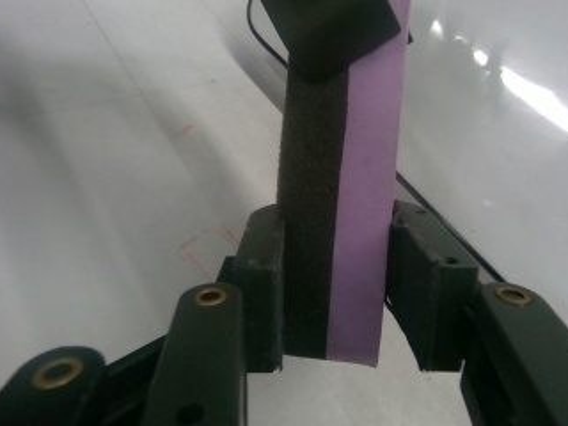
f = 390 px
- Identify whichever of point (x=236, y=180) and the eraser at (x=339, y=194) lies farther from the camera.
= point (x=236, y=180)
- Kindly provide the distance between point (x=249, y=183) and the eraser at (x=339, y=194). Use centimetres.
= 13.0
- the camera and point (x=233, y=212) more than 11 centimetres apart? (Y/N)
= Y
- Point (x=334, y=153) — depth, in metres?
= 0.093
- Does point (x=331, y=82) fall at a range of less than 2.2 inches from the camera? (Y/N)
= N
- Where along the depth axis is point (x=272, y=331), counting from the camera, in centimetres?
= 7.6
